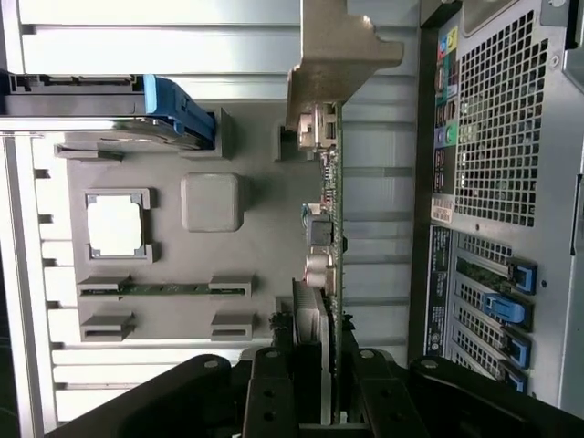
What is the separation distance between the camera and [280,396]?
83mm

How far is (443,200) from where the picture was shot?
28.1cm

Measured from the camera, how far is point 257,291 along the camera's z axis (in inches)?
12.73

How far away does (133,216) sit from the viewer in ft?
0.972

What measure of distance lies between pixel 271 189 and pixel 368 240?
3.85 inches

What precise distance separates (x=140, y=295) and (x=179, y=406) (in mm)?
225

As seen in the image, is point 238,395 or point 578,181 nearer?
point 238,395

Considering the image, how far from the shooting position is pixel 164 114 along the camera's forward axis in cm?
15.7

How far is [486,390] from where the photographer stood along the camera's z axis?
8.9 cm

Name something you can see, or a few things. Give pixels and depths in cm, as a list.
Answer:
- memory stick (164,288): 30.4 cm
- tray (260,227): 31.6 cm
- processor (114,225): 29.6 cm
- gpu (329,227): 12.7 cm

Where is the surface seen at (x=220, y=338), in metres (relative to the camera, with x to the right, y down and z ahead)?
(-0.060, 0.097, 0.303)

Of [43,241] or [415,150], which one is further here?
[43,241]

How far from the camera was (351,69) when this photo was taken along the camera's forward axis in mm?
87

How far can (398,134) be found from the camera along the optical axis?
310 millimetres

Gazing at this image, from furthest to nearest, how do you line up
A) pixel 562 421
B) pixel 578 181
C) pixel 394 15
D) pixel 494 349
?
1. pixel 394 15
2. pixel 494 349
3. pixel 578 181
4. pixel 562 421

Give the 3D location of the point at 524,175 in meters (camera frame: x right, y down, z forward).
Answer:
(0.124, -0.025, 0.189)

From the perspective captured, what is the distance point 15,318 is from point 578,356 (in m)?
0.419

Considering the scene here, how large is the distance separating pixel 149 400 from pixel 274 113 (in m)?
0.261
